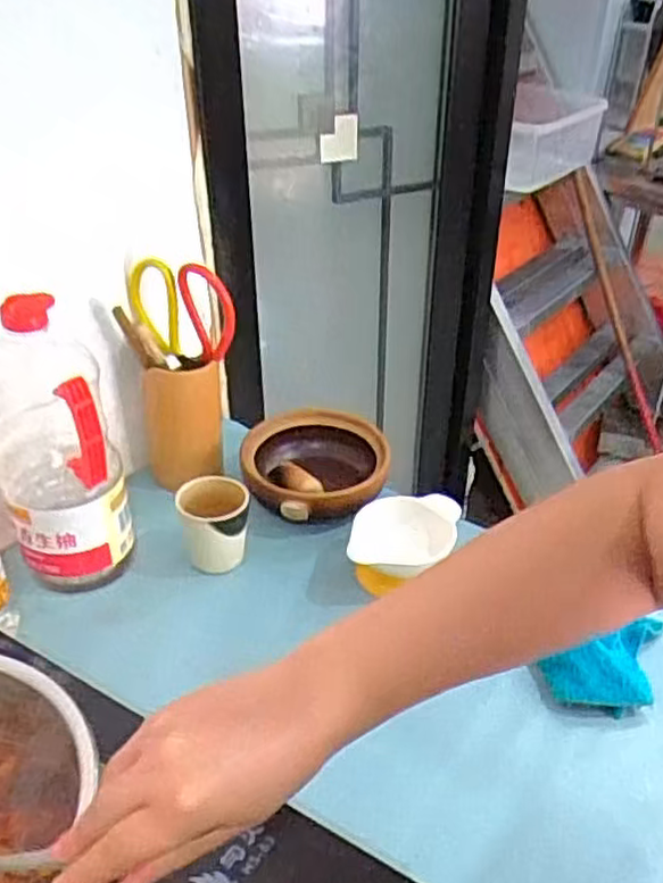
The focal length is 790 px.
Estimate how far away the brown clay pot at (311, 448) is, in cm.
91.0
